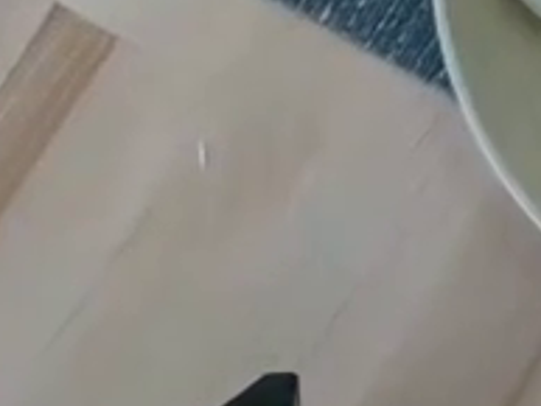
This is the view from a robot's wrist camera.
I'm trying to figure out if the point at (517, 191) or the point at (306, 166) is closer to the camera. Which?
point at (517, 191)

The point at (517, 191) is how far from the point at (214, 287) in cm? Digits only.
8.7

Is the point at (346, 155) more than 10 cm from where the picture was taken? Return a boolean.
True

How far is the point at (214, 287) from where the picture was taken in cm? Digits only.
24.9

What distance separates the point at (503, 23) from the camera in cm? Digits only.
22.9

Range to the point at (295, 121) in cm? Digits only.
25.5

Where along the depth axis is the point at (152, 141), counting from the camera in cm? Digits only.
26.2

